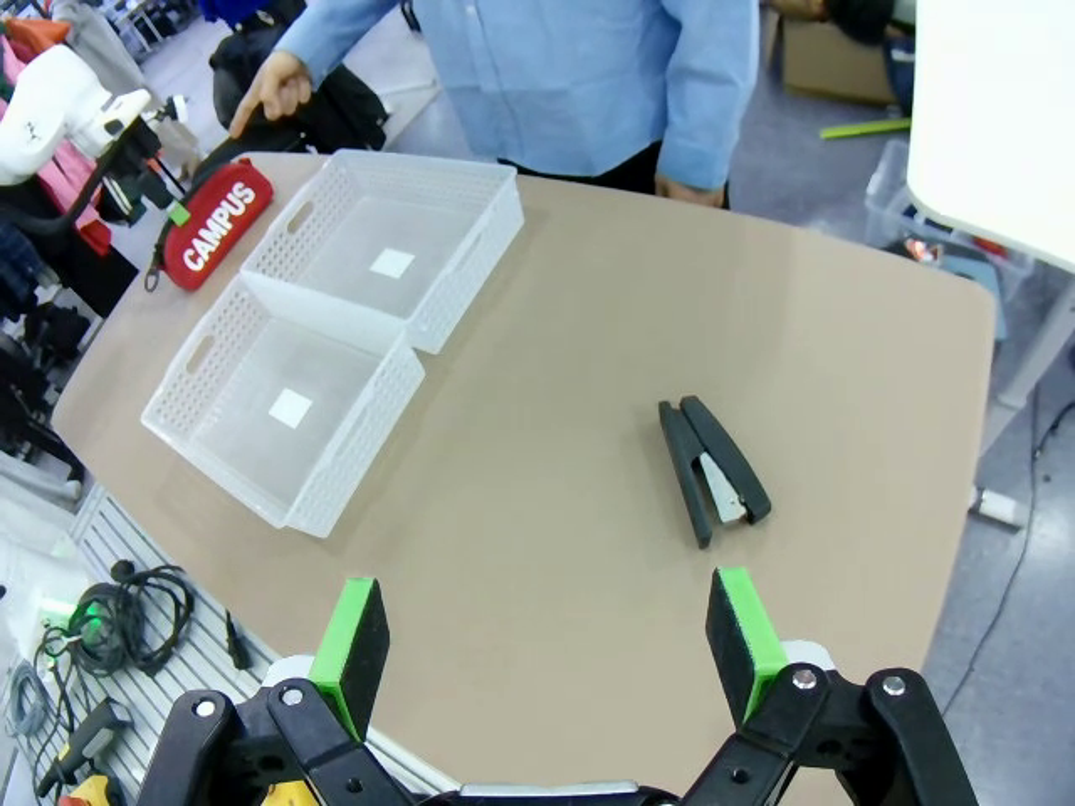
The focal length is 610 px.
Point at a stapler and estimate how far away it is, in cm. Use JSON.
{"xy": [709, 472], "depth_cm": 46.0}
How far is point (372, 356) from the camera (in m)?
0.632
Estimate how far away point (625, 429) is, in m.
0.521
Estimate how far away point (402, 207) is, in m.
0.736
